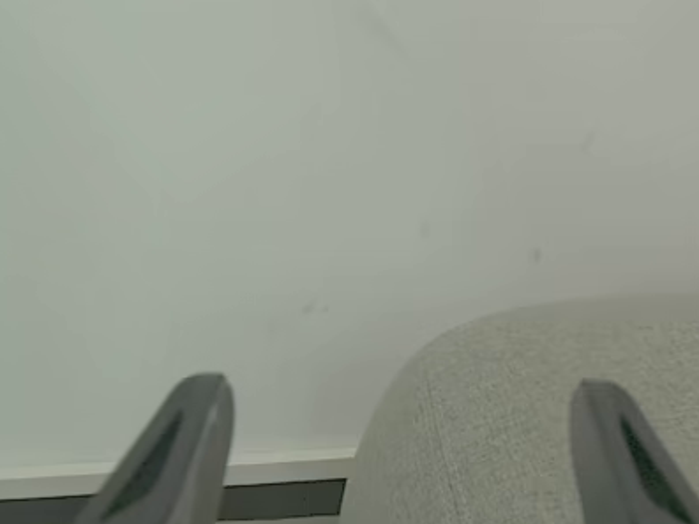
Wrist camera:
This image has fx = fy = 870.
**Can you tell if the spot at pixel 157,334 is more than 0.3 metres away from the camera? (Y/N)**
Y

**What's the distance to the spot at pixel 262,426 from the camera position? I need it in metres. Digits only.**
0.730

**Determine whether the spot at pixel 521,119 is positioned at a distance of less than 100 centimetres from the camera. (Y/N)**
Y

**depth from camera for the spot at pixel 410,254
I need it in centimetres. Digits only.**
66.9

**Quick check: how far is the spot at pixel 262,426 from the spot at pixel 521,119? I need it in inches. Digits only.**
13.0

